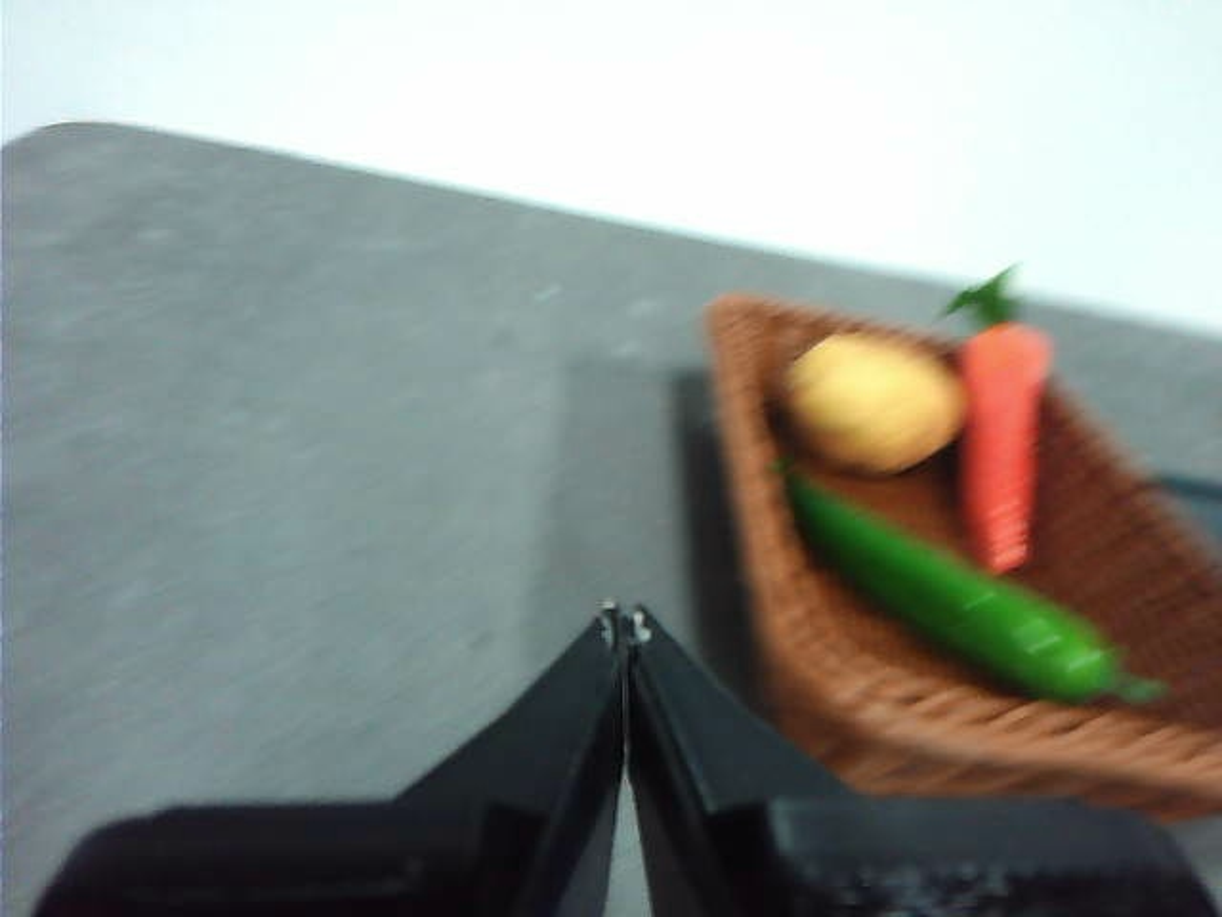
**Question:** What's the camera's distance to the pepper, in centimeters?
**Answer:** Its depth is about 31.7 centimeters.

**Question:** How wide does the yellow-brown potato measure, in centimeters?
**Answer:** I'd say 8.9 centimeters.

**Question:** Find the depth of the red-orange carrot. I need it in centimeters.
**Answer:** Estimated at 41.2 centimeters.

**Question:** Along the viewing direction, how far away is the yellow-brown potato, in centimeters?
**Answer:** Approximately 39.6 centimeters.

